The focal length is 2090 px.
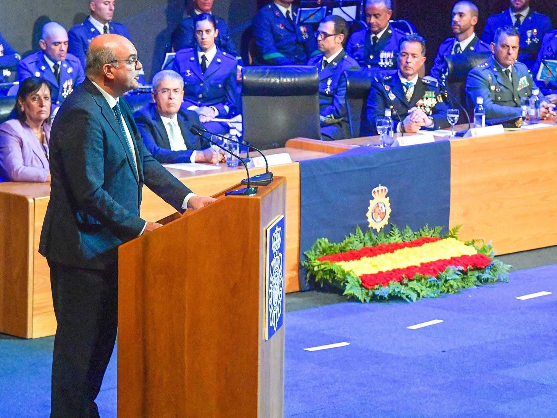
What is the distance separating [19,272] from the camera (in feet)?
27.2

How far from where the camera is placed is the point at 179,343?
4726 mm

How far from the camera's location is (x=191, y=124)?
34.8 ft

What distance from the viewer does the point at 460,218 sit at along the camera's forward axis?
10925 millimetres

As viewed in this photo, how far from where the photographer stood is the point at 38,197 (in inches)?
325

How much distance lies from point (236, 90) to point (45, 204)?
6459mm

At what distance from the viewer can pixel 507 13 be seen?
18108 millimetres

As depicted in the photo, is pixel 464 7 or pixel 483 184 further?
pixel 464 7

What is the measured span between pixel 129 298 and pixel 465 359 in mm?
3329

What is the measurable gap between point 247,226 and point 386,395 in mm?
2644

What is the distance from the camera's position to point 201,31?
14869mm

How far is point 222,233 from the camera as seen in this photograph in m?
4.63

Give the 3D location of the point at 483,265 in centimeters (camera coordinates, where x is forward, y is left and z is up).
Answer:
(1018, -100, -28)

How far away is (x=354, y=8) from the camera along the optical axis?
1790cm

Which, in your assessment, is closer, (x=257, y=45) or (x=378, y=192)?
(x=378, y=192)

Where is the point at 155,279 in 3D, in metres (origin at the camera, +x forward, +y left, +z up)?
(4.74, 0.28, -0.16)

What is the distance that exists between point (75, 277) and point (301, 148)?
610cm

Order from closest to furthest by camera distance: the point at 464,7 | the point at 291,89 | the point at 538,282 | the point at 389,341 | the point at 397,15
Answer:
1. the point at 389,341
2. the point at 538,282
3. the point at 291,89
4. the point at 464,7
5. the point at 397,15

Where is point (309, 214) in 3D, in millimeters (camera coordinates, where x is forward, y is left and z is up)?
(9851, -148, -26)

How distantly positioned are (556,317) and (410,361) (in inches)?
54.9

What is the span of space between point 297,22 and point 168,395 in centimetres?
1294

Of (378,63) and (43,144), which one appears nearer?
(43,144)

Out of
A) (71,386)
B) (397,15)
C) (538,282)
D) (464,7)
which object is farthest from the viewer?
(397,15)
